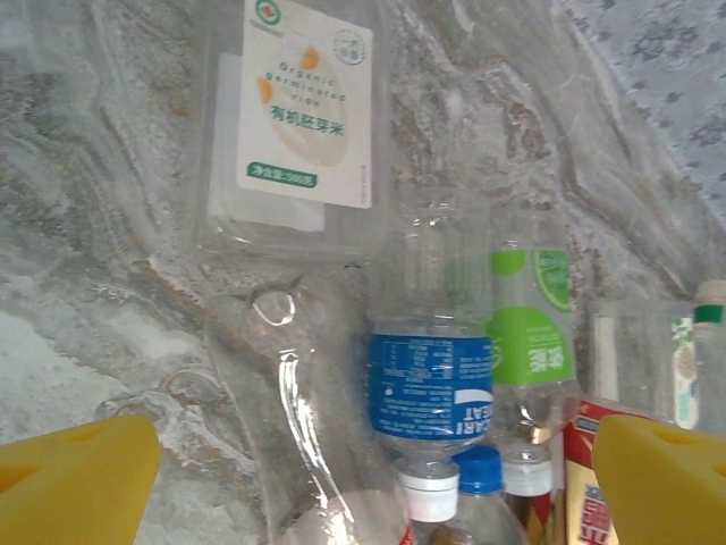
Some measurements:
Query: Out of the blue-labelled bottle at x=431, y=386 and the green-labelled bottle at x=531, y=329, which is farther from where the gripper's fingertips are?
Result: The green-labelled bottle.
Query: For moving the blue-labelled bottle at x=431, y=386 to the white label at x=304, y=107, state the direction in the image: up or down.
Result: Up.
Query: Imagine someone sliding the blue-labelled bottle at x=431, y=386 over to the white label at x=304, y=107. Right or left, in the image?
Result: Left.
